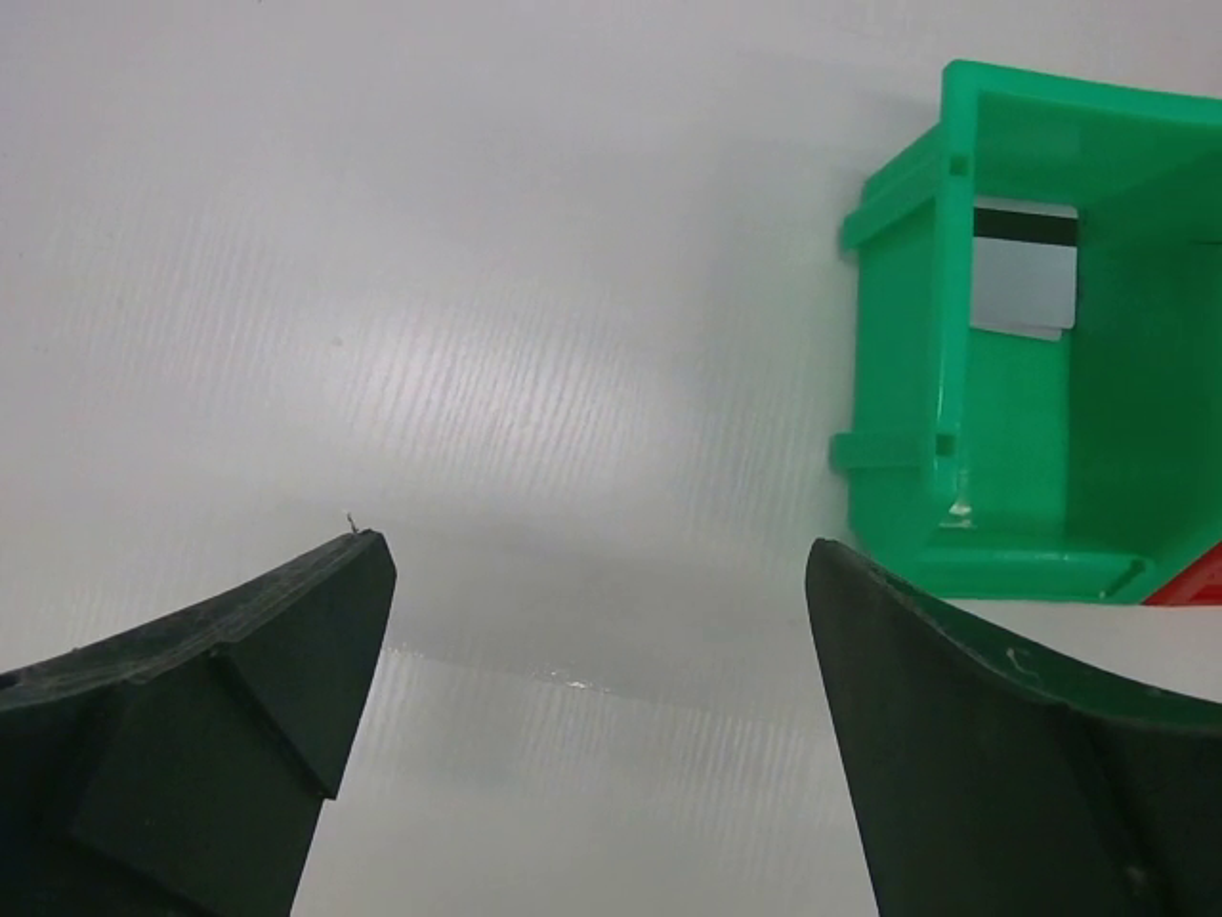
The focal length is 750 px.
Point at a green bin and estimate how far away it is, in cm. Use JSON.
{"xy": [1020, 467], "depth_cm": 32.0}
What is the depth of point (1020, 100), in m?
0.244
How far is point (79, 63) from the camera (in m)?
0.275
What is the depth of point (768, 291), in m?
0.308
